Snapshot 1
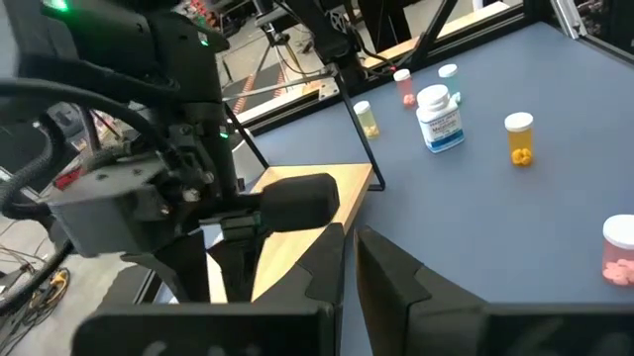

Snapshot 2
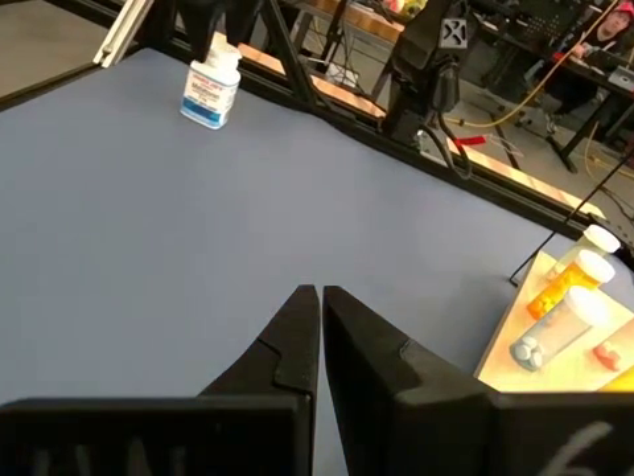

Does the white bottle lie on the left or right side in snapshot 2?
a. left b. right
a. left
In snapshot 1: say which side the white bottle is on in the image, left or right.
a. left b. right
b. right
